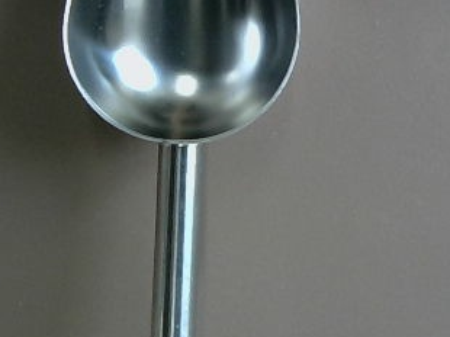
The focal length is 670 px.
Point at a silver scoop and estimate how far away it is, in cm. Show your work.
Pixel: (182, 42)
Edges: (70, 71), (263, 112)
Size in pixels = √((263 - 70)² + (112 - 71)²) = 197 px
Actual size ≈ 8.0 cm
Distance from the camera = focal length × actual size / size in pixels = 670 × 8.0 / 197 = 27.2 cm
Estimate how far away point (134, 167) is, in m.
0.321
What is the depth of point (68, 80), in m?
0.316
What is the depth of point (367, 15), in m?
0.320
